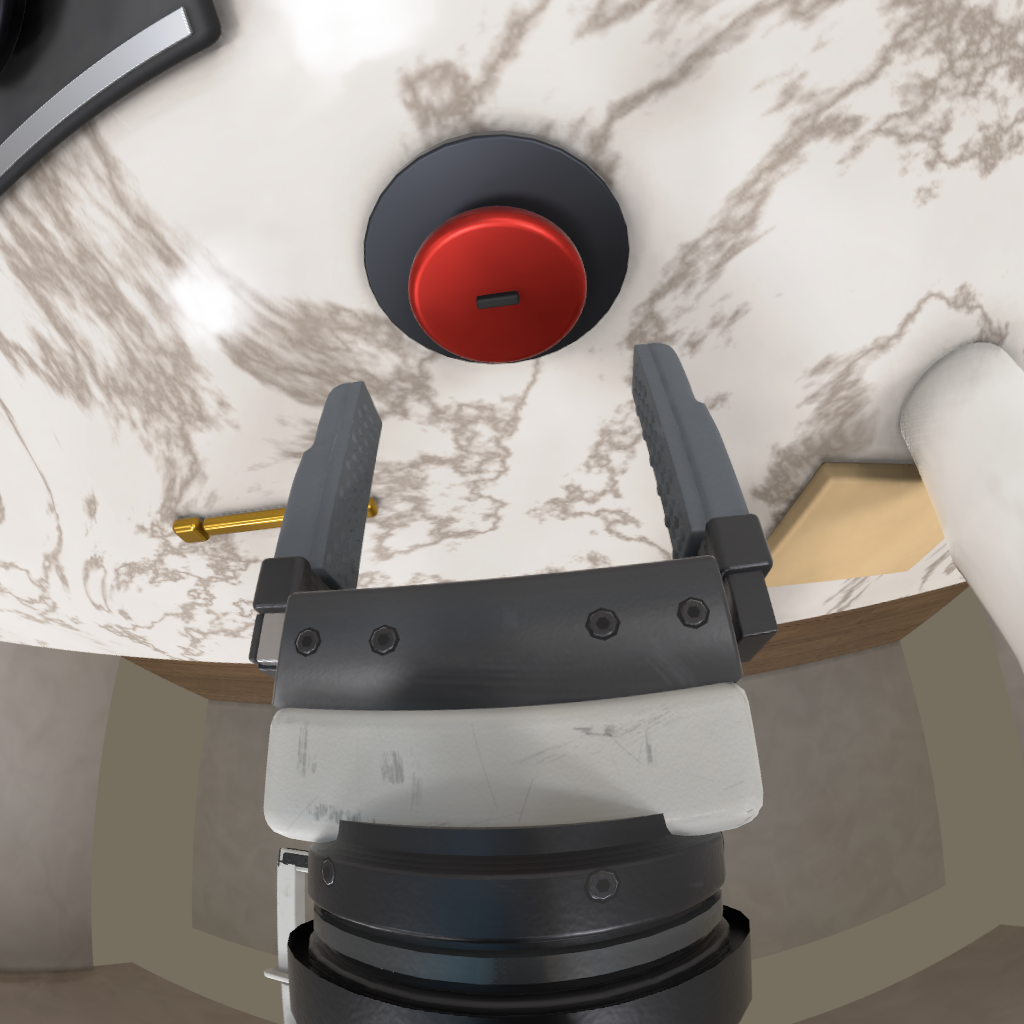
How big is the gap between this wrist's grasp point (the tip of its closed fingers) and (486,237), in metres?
0.050

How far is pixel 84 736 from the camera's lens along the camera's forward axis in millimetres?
2599

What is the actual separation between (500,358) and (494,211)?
5.6 centimetres

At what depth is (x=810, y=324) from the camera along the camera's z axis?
0.654 ft

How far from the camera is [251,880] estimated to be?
3.863 m

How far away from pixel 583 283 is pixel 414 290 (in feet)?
0.181

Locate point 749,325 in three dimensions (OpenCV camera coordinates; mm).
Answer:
(111, -87, 203)

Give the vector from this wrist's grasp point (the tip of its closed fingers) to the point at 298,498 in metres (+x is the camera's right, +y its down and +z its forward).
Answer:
(-0.043, 0.031, -0.025)

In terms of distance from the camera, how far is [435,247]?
13.6 cm

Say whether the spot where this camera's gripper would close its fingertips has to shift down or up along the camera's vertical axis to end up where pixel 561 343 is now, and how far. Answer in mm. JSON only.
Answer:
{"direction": "up", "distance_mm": 37}

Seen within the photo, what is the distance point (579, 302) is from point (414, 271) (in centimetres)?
5.5

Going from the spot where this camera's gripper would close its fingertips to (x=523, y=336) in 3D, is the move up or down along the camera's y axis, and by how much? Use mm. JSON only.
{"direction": "up", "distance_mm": 28}

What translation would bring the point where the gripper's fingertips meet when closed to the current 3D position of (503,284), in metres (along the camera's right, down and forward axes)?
(0.000, -0.040, 0.023)

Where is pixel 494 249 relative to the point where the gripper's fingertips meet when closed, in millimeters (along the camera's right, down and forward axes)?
(-2, -47, 12)

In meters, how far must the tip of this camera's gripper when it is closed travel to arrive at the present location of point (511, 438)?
0.140

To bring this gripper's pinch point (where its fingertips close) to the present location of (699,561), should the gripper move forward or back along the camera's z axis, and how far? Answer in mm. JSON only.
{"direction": "back", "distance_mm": 56}

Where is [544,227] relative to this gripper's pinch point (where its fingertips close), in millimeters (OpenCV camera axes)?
(13, -53, 7)

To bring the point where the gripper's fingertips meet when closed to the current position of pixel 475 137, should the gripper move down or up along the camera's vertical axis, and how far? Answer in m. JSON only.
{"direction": "up", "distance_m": 0.086}

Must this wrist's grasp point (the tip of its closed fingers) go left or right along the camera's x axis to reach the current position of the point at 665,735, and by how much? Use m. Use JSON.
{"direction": "right", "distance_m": 0.022}

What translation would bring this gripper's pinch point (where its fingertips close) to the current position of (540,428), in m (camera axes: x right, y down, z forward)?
(0.018, -0.011, 0.134)
